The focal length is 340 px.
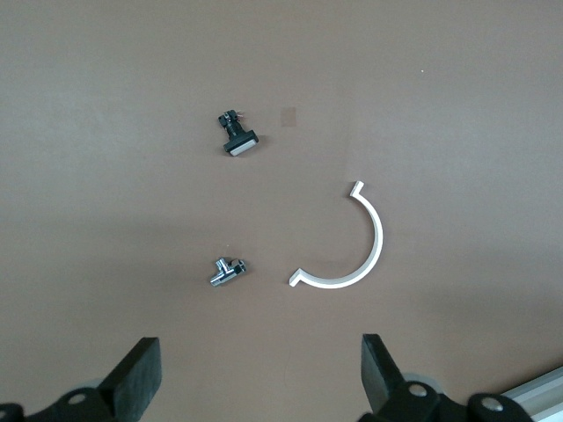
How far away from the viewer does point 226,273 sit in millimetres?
534

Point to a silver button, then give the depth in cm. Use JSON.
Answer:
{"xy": [227, 273], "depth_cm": 53.4}

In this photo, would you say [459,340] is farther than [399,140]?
Yes

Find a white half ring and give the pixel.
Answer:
(368,263)

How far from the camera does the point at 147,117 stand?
0.528m

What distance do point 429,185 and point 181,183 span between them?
39.0cm

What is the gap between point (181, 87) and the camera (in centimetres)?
52.2

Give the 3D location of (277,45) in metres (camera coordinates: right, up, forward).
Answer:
(-0.010, 0.256, 0.513)

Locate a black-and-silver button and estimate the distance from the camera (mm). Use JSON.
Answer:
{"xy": [237, 136], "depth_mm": 504}

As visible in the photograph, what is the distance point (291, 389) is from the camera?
57.5cm

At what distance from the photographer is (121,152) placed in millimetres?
535

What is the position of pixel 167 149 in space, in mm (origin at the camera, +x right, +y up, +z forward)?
(-183, 103, 533)

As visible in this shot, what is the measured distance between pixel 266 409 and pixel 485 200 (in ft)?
1.638

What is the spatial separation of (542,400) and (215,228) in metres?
0.581

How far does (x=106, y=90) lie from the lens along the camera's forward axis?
52.4cm

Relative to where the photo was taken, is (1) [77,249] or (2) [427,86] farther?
(1) [77,249]

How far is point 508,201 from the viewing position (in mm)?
534

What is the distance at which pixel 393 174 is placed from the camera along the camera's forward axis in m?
0.532

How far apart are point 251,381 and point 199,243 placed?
251 mm
